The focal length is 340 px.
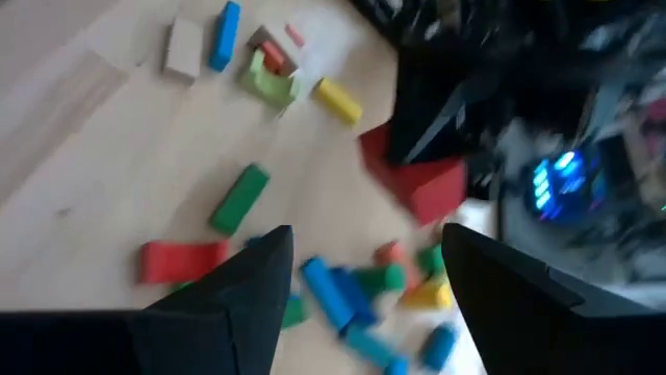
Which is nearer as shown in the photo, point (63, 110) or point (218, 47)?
point (63, 110)

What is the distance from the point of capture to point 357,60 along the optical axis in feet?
1.724

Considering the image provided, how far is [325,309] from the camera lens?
1.149 ft

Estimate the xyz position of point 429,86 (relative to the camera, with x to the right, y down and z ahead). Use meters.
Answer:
(0.056, -0.057, 0.194)

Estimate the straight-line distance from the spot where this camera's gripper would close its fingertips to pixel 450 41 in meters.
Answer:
0.136

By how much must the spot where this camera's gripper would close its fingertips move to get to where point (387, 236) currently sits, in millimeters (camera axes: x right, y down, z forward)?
(65, 49, 347)

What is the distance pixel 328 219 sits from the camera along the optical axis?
398mm

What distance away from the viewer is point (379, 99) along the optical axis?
53.4cm

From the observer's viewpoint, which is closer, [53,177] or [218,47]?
[53,177]

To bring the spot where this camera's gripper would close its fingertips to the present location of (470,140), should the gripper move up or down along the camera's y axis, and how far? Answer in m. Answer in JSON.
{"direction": "up", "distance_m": 0.050}

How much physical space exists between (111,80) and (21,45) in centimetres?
5.9

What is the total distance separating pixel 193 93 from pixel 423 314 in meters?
0.392

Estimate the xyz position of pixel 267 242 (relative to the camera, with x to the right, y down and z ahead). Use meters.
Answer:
(-0.017, 0.015, 0.092)

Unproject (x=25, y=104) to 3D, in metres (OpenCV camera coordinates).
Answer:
(-0.221, -0.059, 0.243)

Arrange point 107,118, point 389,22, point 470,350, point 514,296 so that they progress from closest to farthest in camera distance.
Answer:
point 514,296 < point 107,118 < point 470,350 < point 389,22

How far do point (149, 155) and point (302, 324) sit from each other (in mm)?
212

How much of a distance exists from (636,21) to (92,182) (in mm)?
385

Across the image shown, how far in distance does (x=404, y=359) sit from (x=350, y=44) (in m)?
0.446

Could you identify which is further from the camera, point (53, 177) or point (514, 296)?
point (53, 177)

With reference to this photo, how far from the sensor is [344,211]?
41.9cm

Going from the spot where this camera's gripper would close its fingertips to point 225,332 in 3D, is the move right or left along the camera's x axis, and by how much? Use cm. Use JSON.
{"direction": "left", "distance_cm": 2.9}

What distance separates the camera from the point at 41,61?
10.09 inches

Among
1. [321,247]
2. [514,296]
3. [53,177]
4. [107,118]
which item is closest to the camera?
[514,296]

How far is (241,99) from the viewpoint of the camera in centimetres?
36.6

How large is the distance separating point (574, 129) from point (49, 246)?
1.145 ft

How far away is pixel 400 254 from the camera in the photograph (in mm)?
420

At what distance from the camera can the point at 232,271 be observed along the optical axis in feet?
0.243
